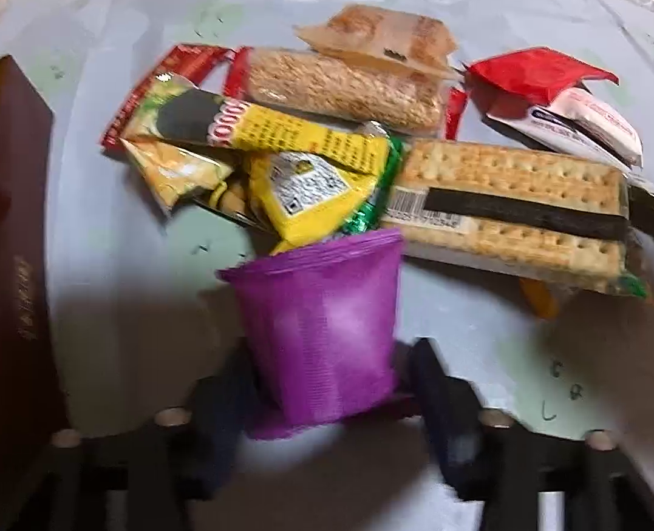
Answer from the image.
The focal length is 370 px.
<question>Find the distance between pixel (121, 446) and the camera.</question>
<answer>Roughly 2.7 in.</answer>
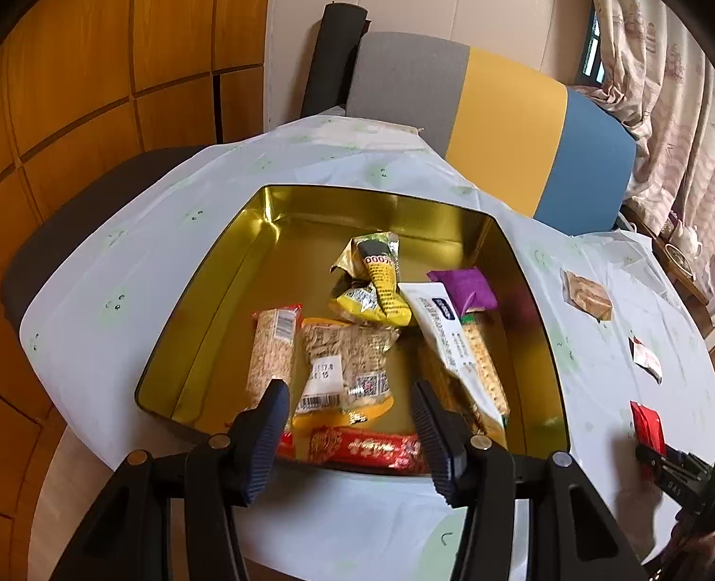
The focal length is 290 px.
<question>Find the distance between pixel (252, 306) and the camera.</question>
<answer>Roughly 9.8 in.</answer>
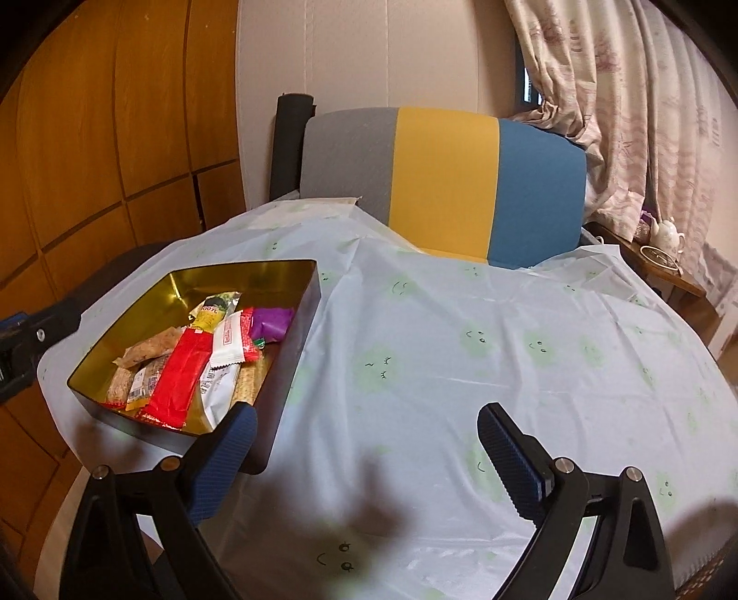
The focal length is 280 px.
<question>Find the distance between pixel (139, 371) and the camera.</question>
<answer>Roughly 9.4 in.</answer>
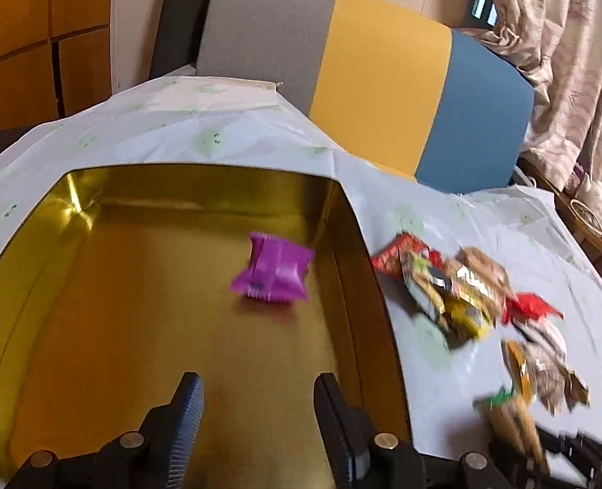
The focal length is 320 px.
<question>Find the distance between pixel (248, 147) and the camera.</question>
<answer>Roughly 16.4 in.</answer>
